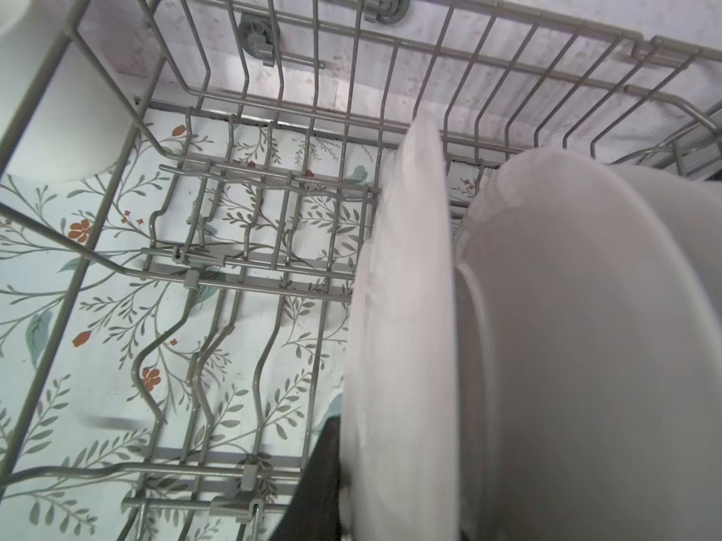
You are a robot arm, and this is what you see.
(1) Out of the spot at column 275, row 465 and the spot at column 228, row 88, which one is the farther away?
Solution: the spot at column 228, row 88
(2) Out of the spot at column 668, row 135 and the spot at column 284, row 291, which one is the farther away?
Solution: the spot at column 668, row 135
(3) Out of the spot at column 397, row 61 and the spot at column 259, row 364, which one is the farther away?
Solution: the spot at column 397, row 61
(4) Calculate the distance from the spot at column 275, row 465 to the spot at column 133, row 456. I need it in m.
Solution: about 0.080 m
